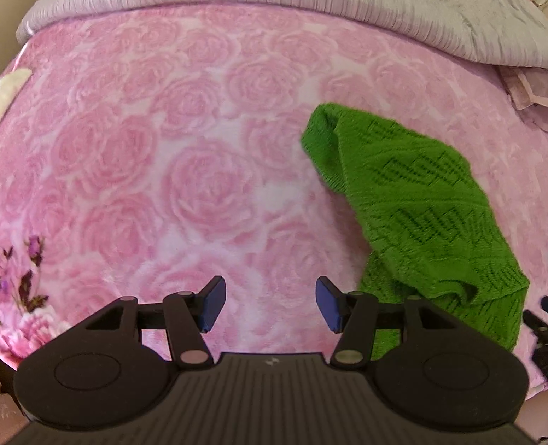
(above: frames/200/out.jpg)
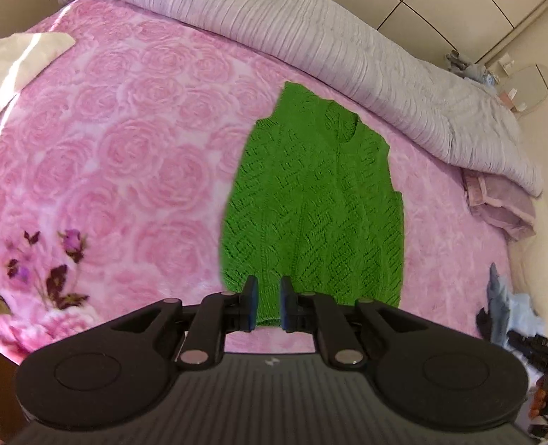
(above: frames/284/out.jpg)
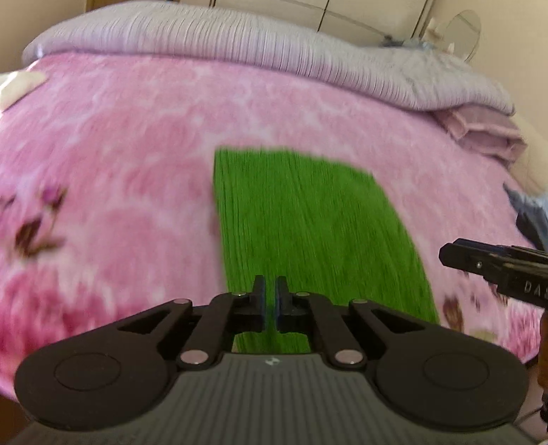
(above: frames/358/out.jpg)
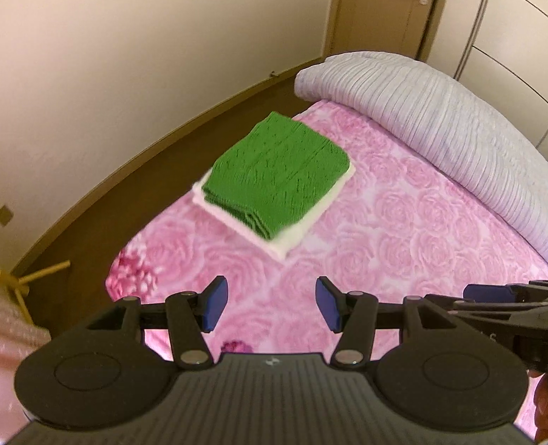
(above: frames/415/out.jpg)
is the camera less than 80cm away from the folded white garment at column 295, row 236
Yes

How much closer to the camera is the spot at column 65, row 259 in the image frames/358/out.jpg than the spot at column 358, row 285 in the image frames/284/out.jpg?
26.2cm

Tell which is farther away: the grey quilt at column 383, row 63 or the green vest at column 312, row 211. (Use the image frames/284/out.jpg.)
The grey quilt

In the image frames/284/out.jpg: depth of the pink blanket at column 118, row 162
36.3cm

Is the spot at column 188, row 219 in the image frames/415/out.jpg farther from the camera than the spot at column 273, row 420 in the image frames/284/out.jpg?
Yes

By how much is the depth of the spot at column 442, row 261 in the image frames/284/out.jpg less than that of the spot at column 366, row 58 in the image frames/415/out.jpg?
25.9cm

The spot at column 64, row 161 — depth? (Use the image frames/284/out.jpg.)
31.6cm

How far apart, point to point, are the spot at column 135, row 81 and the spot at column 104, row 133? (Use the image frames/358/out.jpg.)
24.7cm

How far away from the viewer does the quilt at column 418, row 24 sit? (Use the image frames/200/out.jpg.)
43.0cm

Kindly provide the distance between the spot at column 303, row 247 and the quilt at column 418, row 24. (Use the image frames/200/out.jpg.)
60.6cm

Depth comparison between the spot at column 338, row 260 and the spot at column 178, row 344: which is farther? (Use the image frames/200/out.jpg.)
The spot at column 338, row 260

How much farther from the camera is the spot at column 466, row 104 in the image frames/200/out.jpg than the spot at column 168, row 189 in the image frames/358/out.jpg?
15.7cm

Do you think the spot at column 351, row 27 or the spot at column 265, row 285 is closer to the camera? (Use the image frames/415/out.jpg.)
The spot at column 265, row 285

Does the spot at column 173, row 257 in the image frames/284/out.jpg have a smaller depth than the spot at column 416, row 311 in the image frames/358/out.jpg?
No

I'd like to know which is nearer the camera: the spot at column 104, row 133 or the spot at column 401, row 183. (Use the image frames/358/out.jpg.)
The spot at column 104, row 133

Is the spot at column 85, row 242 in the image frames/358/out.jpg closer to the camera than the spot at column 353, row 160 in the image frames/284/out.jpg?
Yes

